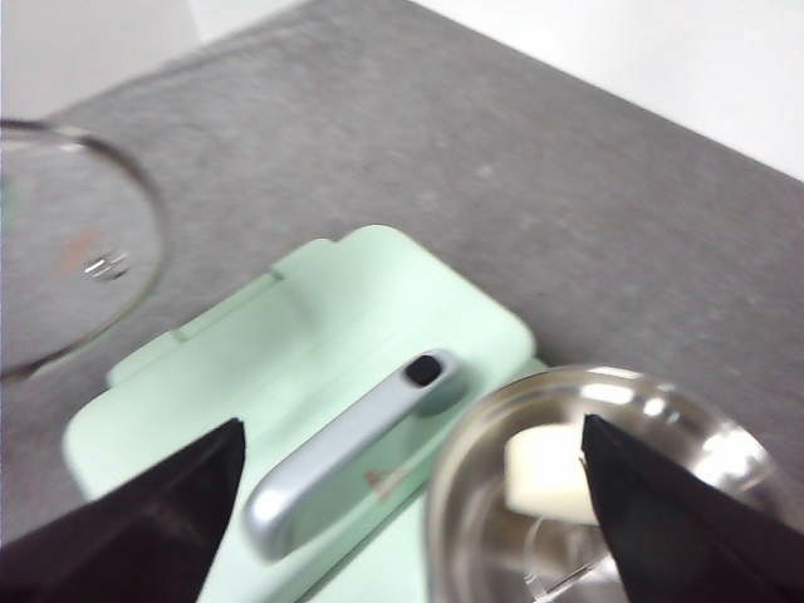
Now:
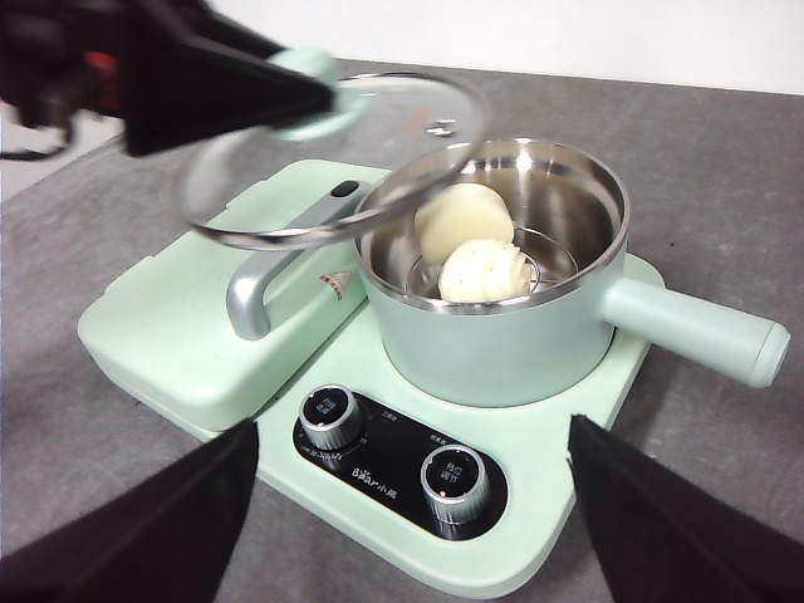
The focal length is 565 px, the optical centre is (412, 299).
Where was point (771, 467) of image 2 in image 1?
out of view
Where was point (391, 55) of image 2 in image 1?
[518, 39]
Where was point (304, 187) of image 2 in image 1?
[375, 286]
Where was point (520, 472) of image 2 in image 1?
out of view
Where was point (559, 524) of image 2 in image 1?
out of view
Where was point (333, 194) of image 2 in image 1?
[409, 374]
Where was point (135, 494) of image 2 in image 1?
on the gripper
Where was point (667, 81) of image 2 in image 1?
out of view
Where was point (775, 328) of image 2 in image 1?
out of view
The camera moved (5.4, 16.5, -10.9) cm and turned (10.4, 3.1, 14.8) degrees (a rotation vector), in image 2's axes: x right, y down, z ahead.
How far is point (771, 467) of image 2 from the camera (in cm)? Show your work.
In image 1: out of view, so can't triangulate
Depth ≈ 33.2 cm
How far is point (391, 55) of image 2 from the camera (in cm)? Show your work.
In image 1: (518, 39)
Lens distortion: small
Corrected for the turn = (518, 39) rotated by (-10.4, -3.1, -14.8) degrees = (429, 142)
Disparity in y = 142 - 55 = 87 px
Pixels from centre = 142 - 299 = -157 px
Depth = (focal length × move down - pixels from centre × move ahead) / disparity = (565 × 16.5 - (-157) × (-10.9)) / 87 = (9322.5 - 1711.3) / 87 = 7611.2 / 87 = 87.5 cm
